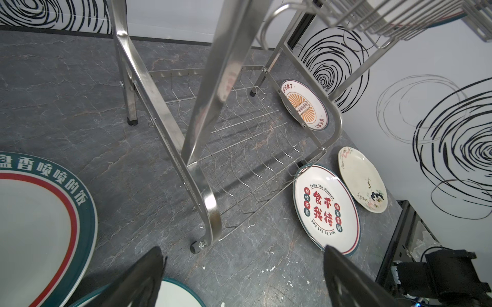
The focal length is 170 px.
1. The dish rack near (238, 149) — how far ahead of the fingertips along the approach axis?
29 centimeters
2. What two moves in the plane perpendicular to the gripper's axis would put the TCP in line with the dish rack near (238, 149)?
1 centimeter left; 7 centimeters down
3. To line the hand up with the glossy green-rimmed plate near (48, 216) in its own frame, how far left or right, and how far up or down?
23 centimeters left; 6 centimeters down
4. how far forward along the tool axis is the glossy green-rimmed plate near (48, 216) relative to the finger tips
9 centimeters
